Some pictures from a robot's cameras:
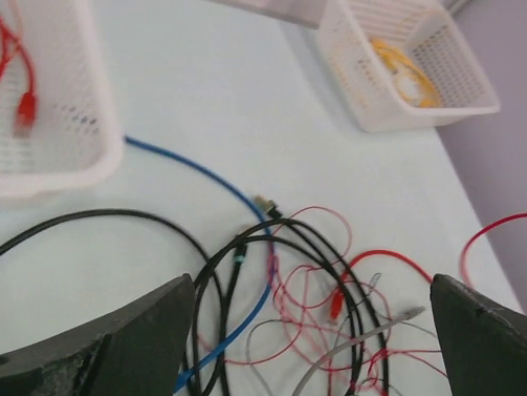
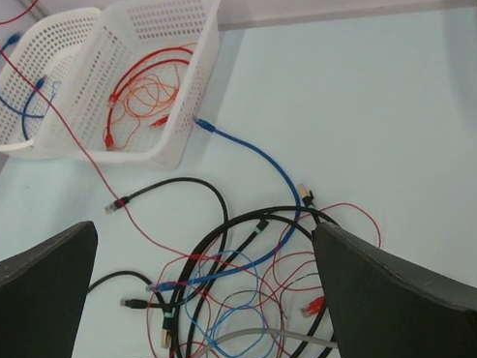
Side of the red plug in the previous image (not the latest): left.
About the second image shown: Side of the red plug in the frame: right.
